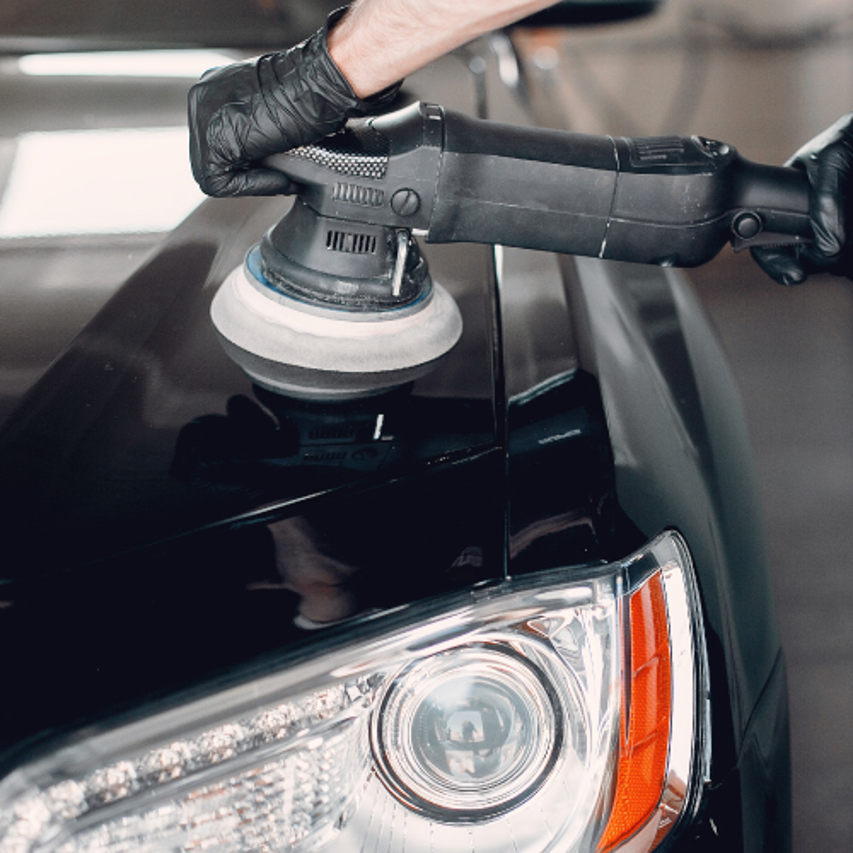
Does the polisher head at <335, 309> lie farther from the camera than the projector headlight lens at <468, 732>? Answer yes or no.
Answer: yes
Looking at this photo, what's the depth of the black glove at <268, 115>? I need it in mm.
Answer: It's roughly 882 mm from the lens.
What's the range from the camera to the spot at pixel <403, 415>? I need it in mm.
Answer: The spot at pixel <403, 415> sits about 865 mm away.
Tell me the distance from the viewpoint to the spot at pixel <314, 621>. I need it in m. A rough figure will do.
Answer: It's roughly 0.76 m from the lens.
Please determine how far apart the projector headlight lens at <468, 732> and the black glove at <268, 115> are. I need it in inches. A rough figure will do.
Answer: Estimated: 15 in.
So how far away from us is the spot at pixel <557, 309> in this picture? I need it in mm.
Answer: About 940 mm from the camera.
